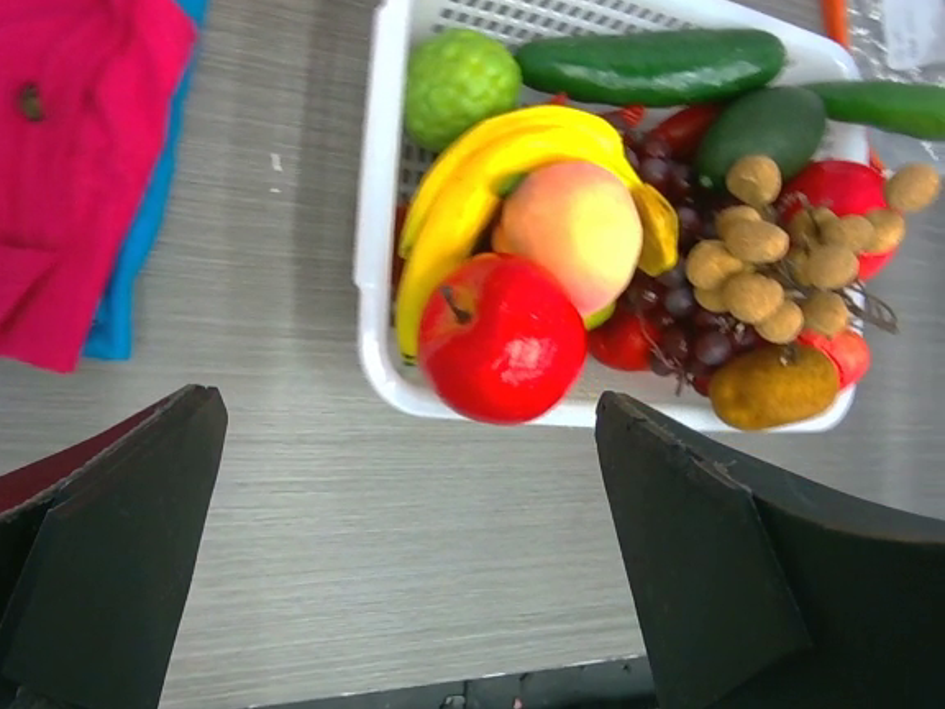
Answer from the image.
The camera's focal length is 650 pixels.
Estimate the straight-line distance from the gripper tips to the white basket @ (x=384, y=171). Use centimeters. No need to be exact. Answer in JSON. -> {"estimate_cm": 19}
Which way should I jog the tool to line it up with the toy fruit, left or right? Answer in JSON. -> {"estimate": "right"}
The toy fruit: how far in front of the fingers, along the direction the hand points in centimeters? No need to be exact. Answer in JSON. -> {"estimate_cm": 15}
